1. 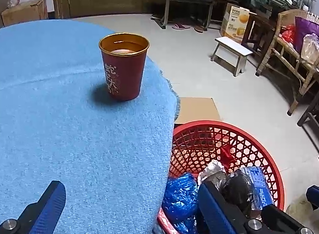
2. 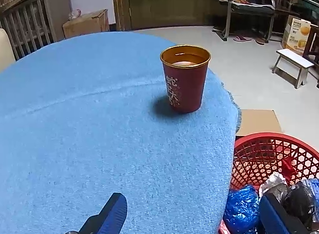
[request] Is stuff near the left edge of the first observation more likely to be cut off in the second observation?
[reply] no
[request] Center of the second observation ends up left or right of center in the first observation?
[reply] left
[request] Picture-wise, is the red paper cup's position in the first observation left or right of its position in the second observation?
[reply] left
